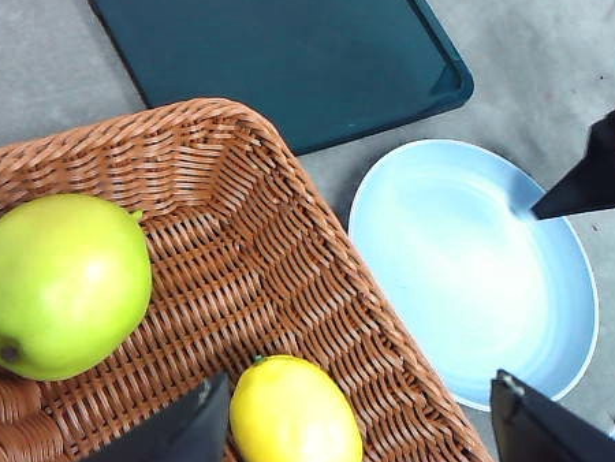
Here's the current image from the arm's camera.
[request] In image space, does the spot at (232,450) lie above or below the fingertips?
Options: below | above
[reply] below
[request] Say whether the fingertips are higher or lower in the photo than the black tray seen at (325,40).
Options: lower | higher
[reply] lower
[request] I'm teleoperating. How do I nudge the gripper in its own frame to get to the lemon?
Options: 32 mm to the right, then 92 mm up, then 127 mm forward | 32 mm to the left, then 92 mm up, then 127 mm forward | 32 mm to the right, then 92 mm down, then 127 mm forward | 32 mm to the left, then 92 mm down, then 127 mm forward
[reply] 32 mm to the left, then 92 mm down, then 127 mm forward
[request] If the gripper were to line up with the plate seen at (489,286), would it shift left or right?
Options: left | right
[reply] right
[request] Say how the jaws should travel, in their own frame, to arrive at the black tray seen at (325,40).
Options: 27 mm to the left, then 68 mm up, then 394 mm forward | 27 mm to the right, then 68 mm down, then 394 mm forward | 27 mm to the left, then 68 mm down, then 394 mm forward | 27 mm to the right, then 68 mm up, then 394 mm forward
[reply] 27 mm to the left, then 68 mm up, then 394 mm forward
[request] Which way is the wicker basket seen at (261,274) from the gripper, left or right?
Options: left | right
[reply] left
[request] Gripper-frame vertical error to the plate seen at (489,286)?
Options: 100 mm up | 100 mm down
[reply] 100 mm down
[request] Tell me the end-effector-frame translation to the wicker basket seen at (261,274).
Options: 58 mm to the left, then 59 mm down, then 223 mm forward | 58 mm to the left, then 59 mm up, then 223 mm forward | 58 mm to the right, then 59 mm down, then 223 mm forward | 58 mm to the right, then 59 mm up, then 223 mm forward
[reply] 58 mm to the left, then 59 mm down, then 223 mm forward
